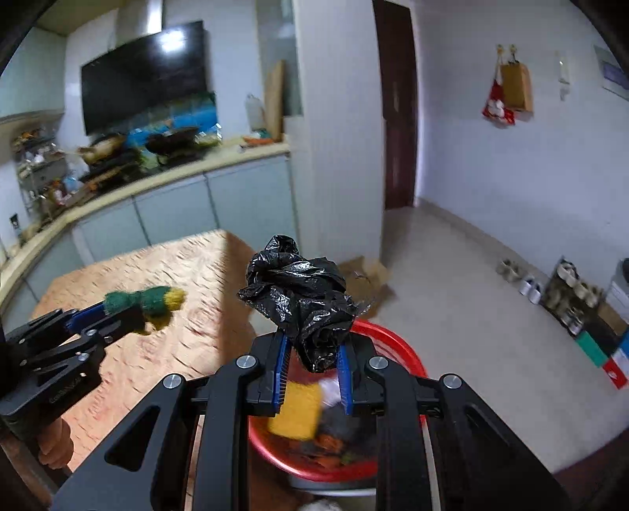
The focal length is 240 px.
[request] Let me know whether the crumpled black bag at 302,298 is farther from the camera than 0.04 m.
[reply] Yes
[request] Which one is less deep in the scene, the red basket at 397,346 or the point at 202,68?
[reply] The red basket at 397,346
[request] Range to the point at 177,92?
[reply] 0.998 m
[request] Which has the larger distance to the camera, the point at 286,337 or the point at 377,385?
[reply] The point at 286,337
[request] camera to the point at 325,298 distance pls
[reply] 0.105 m
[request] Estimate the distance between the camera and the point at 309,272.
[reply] 0.113 m
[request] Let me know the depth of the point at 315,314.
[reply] 0.098 m
